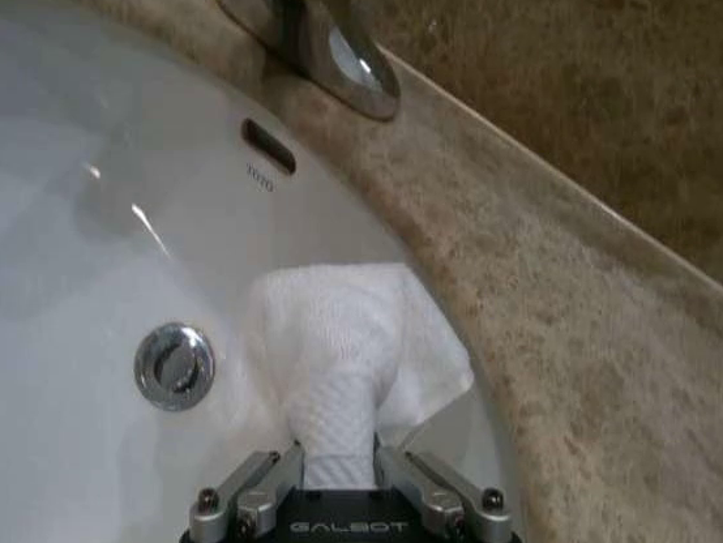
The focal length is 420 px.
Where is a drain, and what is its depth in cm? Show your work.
Position in the image: (174, 364)
Endpoints: (135, 367), (214, 367)
Apparent size = 214 - 135 = 79 px
Real size ≈ 6.1 cm
Depth = focal length · real size / apparent size = 420 · 6.1 / 79 = 32.4 cm
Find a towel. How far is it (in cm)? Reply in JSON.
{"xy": [347, 337], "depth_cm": 18.6}
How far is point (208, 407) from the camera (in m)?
0.34
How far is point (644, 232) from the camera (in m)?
0.31
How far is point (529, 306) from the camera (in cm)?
24.1
